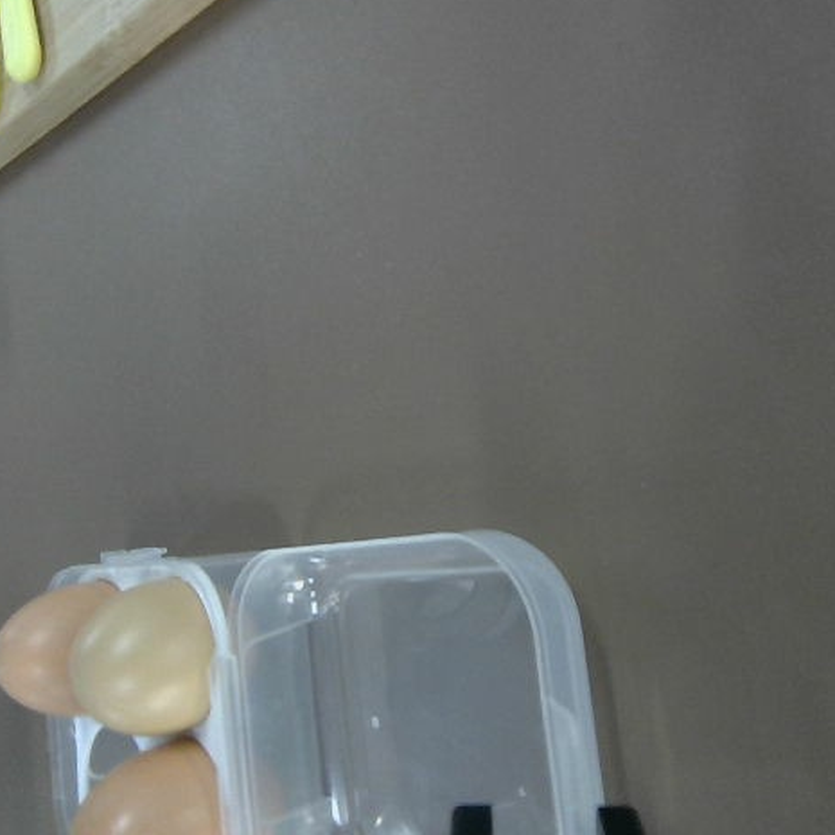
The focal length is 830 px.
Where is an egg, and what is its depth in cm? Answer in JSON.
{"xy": [35, 638], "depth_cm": 24.8}
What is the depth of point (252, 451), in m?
0.277
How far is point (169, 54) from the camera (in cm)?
30.8
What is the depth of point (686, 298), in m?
0.181
